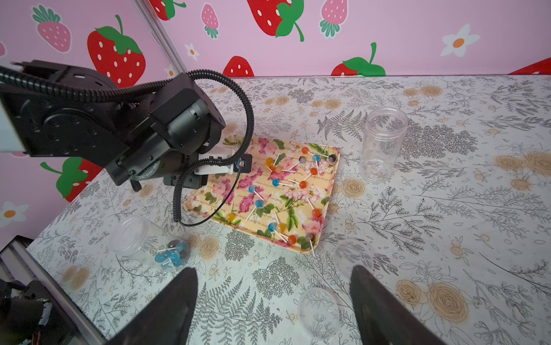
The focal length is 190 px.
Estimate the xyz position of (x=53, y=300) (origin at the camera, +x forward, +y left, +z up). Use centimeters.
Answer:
(37.5, 42.7, -23.9)

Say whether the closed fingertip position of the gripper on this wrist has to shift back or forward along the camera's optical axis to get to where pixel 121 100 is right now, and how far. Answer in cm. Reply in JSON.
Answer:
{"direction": "forward", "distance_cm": 8.2}

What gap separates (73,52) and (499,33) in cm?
106.6

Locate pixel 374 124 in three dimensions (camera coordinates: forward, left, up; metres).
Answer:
(0.298, -0.158, 0.065)

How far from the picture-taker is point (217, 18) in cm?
62.8

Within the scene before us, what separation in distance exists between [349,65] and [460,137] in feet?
1.08

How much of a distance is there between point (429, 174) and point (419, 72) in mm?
315

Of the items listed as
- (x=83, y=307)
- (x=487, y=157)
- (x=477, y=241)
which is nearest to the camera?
(x=477, y=241)

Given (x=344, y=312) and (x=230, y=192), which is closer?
(x=344, y=312)

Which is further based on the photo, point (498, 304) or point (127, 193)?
point (127, 193)

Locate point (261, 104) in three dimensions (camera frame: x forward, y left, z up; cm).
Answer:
(59.0, 3.2, 18.5)

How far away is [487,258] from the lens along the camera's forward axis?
0.25 metres

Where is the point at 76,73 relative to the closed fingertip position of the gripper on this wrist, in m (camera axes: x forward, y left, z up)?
(0.066, 0.166, 0.126)

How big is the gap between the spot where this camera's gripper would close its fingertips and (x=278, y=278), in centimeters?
23.7

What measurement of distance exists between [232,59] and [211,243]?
2.048 ft

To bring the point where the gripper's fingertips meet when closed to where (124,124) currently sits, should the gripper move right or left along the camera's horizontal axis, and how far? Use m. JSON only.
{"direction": "left", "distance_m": 0.145}

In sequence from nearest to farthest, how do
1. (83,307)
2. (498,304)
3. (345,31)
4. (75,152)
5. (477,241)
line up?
(75,152), (498,304), (477,241), (83,307), (345,31)

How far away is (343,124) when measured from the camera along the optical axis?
0.45 m

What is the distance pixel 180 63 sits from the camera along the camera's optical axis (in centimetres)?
83.4

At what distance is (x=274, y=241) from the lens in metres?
0.32

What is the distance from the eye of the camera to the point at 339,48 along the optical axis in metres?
0.54

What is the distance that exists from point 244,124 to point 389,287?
0.47 metres

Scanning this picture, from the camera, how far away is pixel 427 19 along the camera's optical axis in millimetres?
428

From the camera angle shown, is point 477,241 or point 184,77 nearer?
point 184,77

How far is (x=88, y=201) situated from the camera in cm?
54.2

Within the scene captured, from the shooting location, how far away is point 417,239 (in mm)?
286

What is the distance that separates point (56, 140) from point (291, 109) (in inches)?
18.37
